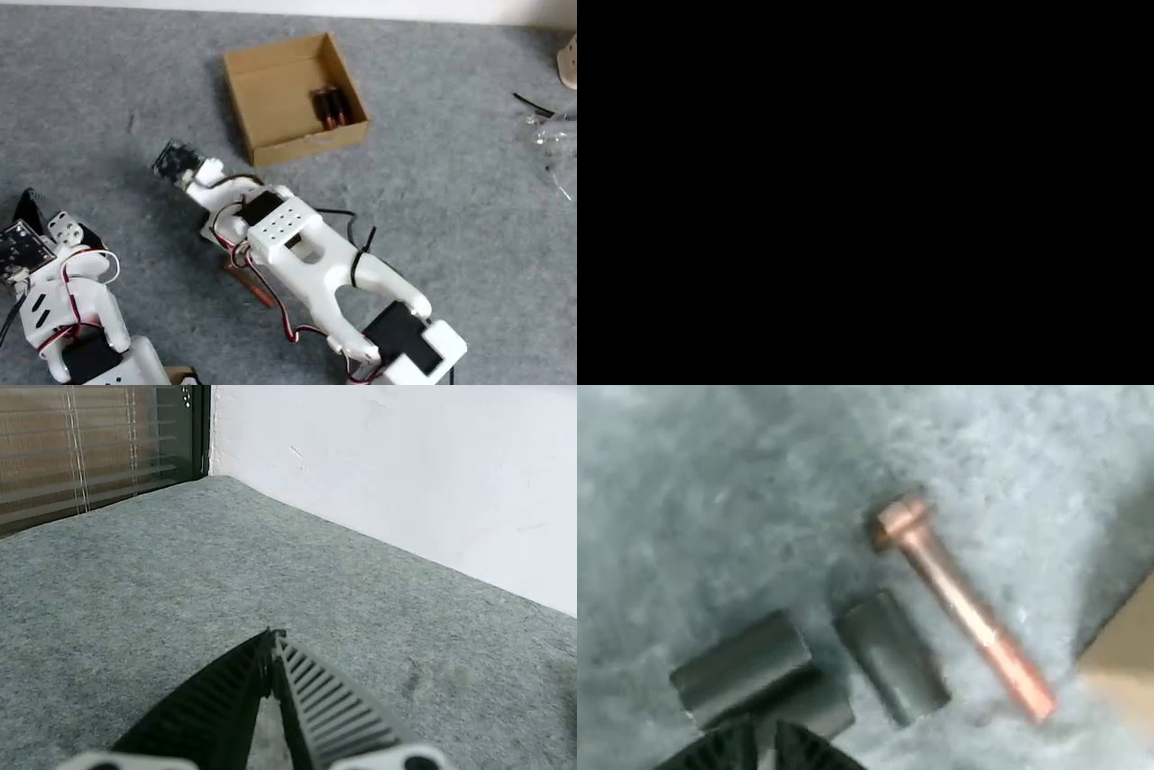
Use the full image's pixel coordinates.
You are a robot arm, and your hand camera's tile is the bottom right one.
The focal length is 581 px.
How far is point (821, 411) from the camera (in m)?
0.164
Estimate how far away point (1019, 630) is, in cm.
17.2
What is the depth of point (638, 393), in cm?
15.7
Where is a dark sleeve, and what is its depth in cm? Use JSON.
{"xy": [742, 667], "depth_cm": 14.6}
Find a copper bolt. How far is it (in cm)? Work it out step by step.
Pixel: (962, 608)
Edges: (889, 505), (1030, 718)
Span in the image = √((1030 - 889)² + (718 - 505)²) = 255 px
Physical span ≈ 7.6 cm
Distance from the camera = focal length · physical span / span in the image = 581 · 7.6 / 255 = 17.3 cm
